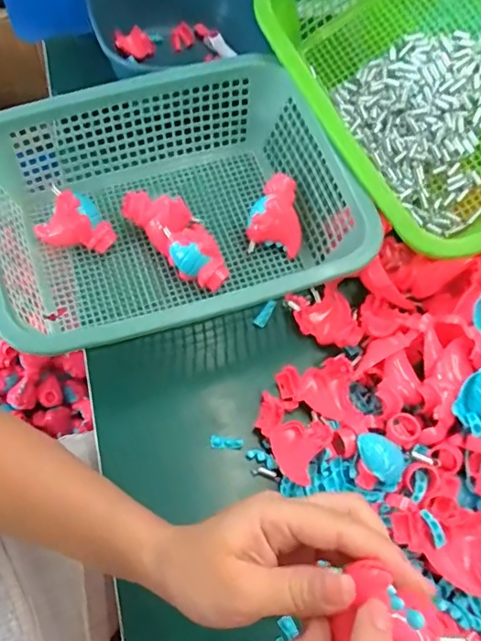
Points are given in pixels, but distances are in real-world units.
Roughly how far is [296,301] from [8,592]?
14.44 inches

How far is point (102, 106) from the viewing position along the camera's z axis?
0.527 m

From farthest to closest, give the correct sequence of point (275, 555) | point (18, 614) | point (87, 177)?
point (87, 177), point (18, 614), point (275, 555)

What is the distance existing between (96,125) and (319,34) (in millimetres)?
275

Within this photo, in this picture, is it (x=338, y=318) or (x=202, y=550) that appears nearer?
(x=202, y=550)

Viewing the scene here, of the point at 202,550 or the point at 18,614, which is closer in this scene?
the point at 202,550

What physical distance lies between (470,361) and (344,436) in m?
0.124

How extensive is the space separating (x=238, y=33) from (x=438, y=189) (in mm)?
344

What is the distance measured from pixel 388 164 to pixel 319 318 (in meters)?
0.182

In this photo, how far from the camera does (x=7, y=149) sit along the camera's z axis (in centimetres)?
51.7

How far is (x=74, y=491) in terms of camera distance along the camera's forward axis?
311mm

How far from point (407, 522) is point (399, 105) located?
16.52 inches

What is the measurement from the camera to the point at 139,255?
541mm

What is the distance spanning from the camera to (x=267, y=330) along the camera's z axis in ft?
1.744

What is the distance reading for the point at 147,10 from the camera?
69.2 cm

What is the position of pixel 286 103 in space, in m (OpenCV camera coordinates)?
(0.040, -0.218, 0.576)

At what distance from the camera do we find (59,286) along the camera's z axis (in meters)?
0.526

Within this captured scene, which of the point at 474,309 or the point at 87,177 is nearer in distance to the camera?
the point at 474,309

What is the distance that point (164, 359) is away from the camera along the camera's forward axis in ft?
1.679

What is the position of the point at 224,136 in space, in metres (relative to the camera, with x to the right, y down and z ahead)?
(-0.026, -0.199, 0.608)

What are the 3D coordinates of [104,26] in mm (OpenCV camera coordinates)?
(-182, -370, 690)

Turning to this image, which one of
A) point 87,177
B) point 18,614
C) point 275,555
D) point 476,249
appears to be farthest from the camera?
point 87,177

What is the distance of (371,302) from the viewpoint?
54.1cm
